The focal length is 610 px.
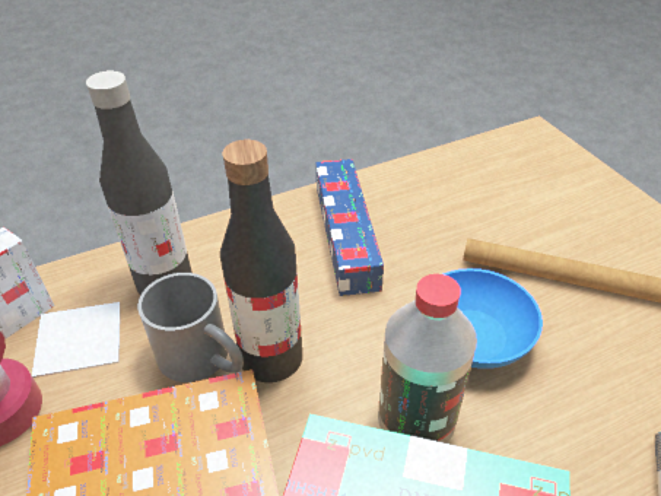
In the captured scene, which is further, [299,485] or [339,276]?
[339,276]

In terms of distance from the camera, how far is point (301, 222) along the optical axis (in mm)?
724

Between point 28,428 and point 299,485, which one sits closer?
point 299,485

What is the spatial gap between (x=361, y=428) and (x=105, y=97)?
1.063 feet

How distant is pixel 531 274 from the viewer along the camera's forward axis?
65.0 cm

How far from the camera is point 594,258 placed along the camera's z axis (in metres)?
0.674

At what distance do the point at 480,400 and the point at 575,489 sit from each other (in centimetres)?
10.4

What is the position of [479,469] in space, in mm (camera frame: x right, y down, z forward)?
(103, 153, 416)

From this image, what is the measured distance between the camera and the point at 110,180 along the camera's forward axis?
0.537 m

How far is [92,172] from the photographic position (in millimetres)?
1995

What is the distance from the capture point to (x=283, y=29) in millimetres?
2769

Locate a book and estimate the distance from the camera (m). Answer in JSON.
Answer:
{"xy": [146, 477], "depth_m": 0.456}

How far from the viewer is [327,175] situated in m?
0.724

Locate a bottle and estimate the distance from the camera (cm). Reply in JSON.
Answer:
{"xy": [426, 362], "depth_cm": 42.6}

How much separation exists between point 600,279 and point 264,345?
0.352m

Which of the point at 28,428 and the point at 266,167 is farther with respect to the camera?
the point at 28,428

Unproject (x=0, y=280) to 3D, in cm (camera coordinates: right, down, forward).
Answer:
(-30.3, 3.0, 56.8)

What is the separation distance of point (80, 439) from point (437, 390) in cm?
28.1

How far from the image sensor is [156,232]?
0.575 m
